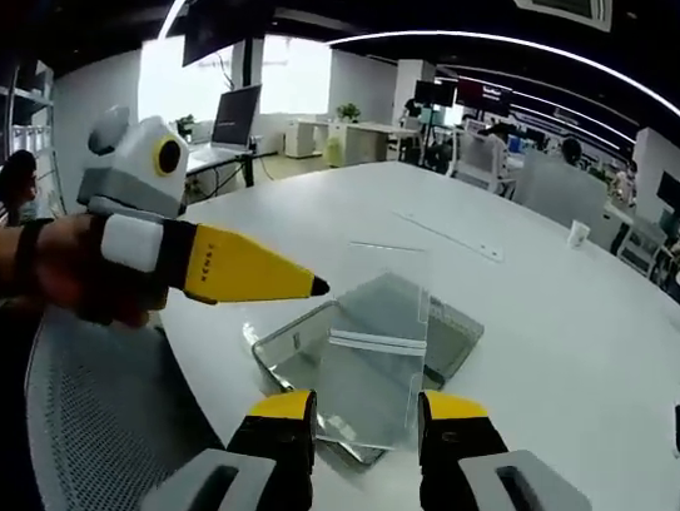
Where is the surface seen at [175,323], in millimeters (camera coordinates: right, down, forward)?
(-239, 93, 317)

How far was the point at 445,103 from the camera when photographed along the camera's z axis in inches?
125.61

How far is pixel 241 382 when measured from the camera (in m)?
0.255

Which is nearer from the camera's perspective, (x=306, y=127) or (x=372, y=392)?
(x=372, y=392)

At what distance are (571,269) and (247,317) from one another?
29.73 inches

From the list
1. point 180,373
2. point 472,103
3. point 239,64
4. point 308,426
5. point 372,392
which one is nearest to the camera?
point 308,426

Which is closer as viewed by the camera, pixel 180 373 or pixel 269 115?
pixel 180 373

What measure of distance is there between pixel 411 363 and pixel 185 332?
316 mm

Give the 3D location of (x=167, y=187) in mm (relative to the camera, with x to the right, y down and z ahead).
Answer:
(-119, -49, 148)

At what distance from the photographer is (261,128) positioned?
4.275 metres

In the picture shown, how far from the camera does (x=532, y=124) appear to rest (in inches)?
165.00

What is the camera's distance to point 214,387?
0.244 metres

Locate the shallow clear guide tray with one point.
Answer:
(293, 346)

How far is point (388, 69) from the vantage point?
5.151m

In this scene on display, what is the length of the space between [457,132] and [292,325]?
93.38 inches

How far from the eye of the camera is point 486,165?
1.863m

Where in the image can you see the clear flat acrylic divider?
[371, 346]

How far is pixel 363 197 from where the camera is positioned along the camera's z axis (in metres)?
0.772

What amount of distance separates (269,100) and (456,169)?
372.8cm
